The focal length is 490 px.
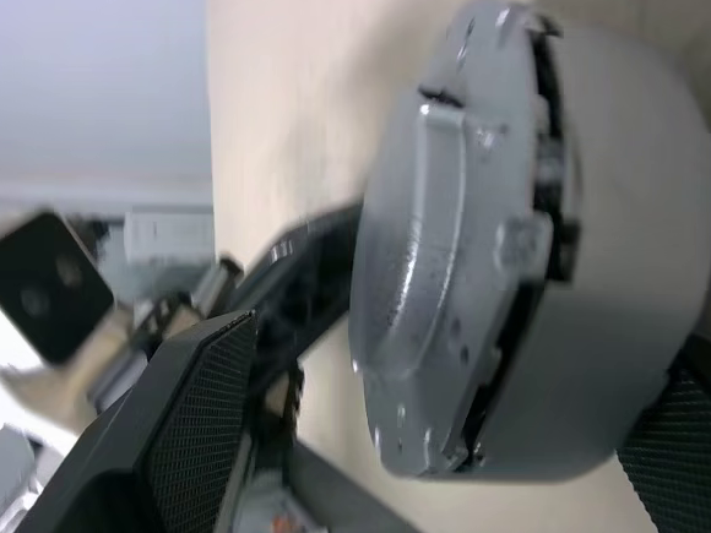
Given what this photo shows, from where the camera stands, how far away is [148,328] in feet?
0.49

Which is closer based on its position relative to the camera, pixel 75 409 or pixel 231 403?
pixel 231 403

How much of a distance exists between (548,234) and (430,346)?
2.7 centimetres

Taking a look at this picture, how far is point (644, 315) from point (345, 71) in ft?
0.60

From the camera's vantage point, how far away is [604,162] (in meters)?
0.06

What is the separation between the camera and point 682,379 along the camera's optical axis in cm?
6.7

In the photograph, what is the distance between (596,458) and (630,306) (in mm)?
27

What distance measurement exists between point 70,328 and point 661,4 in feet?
0.55

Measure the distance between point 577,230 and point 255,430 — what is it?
123 mm

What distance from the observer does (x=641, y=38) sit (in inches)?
3.55

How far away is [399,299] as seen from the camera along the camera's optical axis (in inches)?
3.24

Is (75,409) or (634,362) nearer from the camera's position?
(634,362)

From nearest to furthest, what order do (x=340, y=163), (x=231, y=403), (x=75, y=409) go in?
(x=231, y=403), (x=75, y=409), (x=340, y=163)

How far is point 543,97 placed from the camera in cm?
6.3

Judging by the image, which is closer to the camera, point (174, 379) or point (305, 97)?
point (174, 379)

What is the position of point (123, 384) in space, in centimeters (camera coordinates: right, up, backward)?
(-6.7, -3.4, -14.0)

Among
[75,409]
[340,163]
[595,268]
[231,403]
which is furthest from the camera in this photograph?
[340,163]

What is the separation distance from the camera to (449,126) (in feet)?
0.23

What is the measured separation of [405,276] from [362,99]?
145 mm

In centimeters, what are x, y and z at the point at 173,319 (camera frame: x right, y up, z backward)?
(-5.7, -1.7, -15.4)

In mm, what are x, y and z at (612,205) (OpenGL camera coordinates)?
(33, 8, -62)

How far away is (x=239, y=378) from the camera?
9.2cm

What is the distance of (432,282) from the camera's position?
0.07m
